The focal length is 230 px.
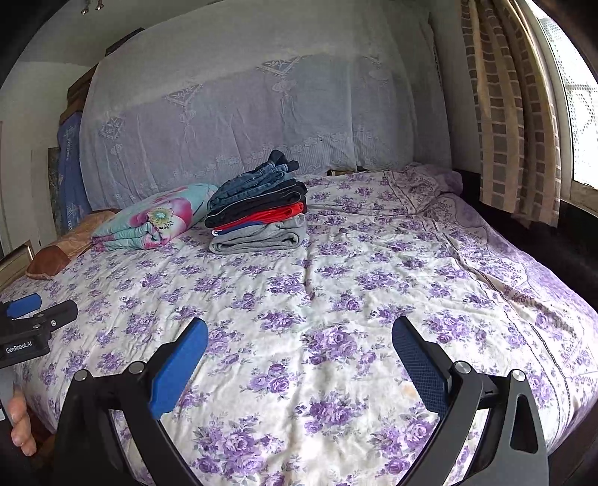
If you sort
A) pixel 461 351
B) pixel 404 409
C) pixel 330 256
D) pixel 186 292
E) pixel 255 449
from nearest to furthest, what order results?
pixel 255 449 → pixel 404 409 → pixel 461 351 → pixel 186 292 → pixel 330 256

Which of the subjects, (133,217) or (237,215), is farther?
(133,217)

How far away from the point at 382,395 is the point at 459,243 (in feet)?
1.462

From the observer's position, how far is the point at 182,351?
0.081 metres

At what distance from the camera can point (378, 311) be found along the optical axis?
31.3 centimetres

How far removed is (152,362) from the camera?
67mm

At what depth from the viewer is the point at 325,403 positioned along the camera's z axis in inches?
7.57

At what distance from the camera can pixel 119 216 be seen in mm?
668

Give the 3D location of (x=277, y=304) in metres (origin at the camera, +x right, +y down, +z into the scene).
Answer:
(-0.035, 0.076, 0.347)

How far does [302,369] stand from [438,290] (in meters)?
0.256

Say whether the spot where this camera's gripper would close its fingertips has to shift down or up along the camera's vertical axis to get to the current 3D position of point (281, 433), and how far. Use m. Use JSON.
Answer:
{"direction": "down", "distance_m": 0.125}

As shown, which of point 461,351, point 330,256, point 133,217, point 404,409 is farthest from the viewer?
point 133,217

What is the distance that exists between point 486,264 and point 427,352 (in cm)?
46.9

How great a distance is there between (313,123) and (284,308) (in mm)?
721

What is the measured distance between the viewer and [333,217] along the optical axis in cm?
68.3

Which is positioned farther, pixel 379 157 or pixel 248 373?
pixel 379 157

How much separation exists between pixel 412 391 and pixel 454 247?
16.17 inches

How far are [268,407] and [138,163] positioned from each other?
118.0cm

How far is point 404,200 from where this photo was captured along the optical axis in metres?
0.721

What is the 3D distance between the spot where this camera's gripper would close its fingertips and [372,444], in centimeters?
14.0

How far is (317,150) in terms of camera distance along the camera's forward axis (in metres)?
0.805

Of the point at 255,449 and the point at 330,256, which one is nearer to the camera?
the point at 255,449

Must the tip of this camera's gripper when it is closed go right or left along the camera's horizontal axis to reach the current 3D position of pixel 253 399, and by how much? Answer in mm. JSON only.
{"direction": "left", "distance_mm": 49}

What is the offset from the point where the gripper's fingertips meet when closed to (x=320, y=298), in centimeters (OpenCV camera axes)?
(3.0, 3.1, 23.1)

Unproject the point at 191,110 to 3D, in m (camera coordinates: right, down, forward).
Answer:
(-0.481, -0.634, 0.780)

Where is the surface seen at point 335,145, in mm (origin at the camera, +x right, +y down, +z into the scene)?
(128, -408, 787)

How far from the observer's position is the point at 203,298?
14.87 inches
